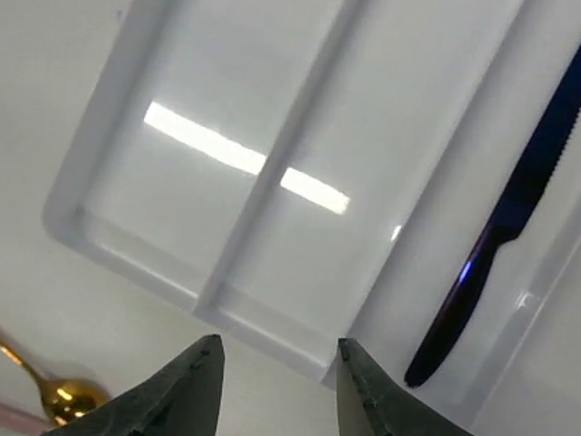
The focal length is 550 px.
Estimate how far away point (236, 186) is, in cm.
32.4
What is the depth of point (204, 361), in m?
0.123
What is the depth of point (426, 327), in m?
0.317
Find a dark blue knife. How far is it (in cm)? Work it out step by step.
Location: (513, 214)
Edges: (496, 204), (526, 220)
Apparent size = √((526 − 496)² + (220 − 204)²) = 34 px
True size ≈ 1.9 cm
Depth = focal length × true size ÷ apparent size = 550 × 1.9 ÷ 34 = 30.7 cm
